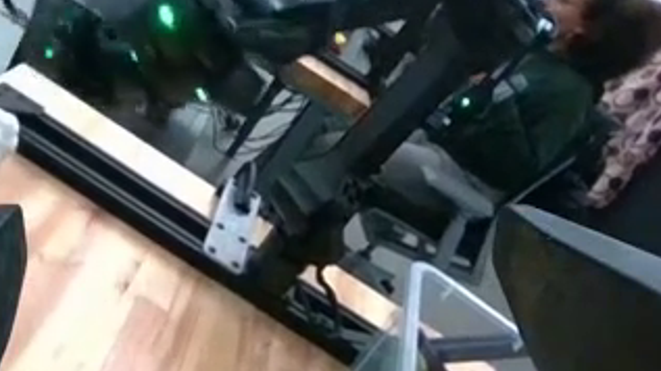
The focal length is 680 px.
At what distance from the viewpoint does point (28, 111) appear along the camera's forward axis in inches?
28.43

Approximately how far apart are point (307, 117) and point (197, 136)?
44.03 inches

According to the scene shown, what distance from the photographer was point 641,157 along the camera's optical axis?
3.918m

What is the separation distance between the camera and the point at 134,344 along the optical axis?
59.6cm

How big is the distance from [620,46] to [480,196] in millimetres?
616

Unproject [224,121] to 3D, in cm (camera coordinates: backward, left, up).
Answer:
(-298.4, 48.0, 28.4)

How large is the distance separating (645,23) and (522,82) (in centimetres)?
48.8

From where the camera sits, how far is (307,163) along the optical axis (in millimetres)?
715

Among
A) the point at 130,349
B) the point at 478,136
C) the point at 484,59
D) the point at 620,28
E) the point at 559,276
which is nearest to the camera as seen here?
the point at 559,276

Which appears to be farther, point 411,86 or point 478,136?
point 478,136

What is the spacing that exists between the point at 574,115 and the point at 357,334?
135.7 cm

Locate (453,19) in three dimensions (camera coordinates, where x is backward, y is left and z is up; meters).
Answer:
(-0.641, -0.110, 0.154)

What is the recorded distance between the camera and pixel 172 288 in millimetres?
686

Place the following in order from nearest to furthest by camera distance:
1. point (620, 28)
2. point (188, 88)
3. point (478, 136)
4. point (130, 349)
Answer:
point (188, 88) → point (130, 349) → point (478, 136) → point (620, 28)

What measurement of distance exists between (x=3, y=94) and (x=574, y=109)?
1.596 m

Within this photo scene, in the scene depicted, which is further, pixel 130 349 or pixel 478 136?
pixel 478 136

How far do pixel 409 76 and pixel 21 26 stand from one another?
260.5 cm

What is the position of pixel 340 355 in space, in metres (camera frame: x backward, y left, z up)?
(-0.777, -0.007, -0.185)

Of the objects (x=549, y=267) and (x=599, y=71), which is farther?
(x=599, y=71)

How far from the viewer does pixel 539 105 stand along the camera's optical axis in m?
1.906

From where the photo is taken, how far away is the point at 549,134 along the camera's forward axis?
1.927 metres

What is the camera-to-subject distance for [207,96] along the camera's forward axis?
0.509m

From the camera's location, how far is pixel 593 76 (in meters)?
2.103
